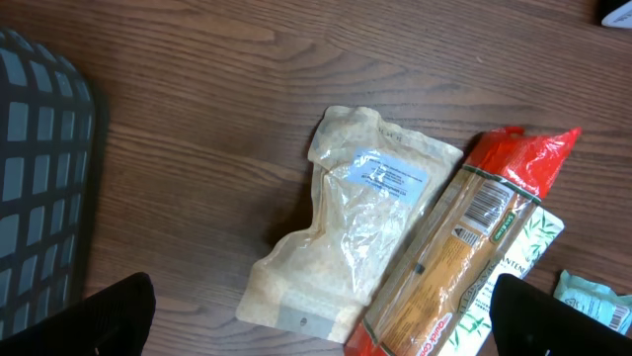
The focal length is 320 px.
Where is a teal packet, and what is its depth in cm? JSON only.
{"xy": [591, 297], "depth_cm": 33.0}
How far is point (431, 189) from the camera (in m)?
0.304
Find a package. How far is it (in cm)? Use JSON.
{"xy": [382, 166], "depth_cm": 28.3}
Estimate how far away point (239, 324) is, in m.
0.336
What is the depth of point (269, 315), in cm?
28.2
